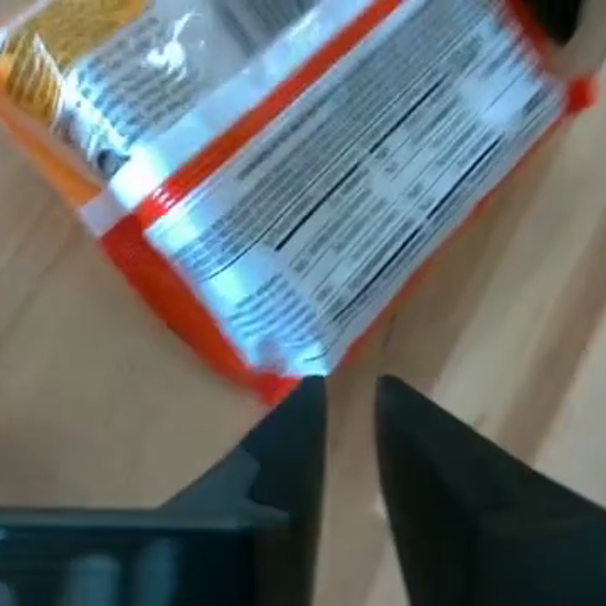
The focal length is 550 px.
pointing at the Fire Noodle packet at 271,140: required horizontal and vertical move
Just 1.8 centimeters left and 4.9 centimeters up.
Tool tip moves 7 centimeters along its heading. Still short of the Fire Noodle packet at 271,140 afterwards?
no
